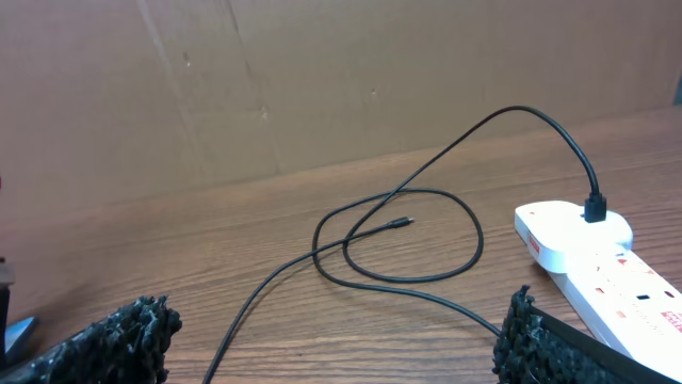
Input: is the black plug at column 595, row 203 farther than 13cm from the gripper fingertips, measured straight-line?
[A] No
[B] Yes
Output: [B] Yes
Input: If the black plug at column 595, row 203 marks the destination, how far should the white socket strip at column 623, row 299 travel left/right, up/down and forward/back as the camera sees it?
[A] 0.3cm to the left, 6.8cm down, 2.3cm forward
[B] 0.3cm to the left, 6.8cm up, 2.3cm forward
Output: [B] 0.3cm to the left, 6.8cm up, 2.3cm forward
